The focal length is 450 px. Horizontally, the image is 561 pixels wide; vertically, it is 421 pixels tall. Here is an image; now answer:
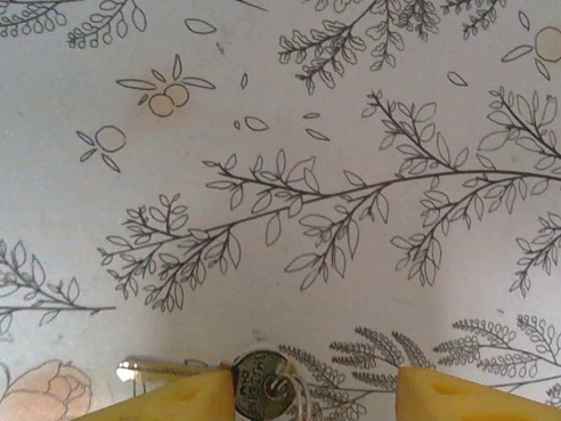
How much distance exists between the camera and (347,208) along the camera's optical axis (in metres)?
0.104

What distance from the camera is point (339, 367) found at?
10.5cm

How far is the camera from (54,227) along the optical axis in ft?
0.315

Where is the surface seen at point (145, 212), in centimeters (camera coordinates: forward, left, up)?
(9.8, 2.9, -0.1)

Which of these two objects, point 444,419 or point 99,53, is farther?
point 99,53

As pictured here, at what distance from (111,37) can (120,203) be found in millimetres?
35

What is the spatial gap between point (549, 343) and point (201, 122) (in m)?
0.105

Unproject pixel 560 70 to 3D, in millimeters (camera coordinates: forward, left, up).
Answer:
(110, -72, 36)

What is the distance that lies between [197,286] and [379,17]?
0.075 metres

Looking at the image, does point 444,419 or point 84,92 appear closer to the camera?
point 444,419

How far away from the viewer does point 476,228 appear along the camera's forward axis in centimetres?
10.8

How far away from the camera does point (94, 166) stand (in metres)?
0.096

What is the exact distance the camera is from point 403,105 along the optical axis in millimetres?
105

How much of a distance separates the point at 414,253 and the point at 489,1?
6.5 cm

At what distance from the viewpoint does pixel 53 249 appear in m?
0.096

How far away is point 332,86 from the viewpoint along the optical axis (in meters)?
0.102

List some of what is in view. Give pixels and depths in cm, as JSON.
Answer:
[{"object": "table", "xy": [308, 87], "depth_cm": 10.2}, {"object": "key", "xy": [260, 389], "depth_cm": 10.3}]
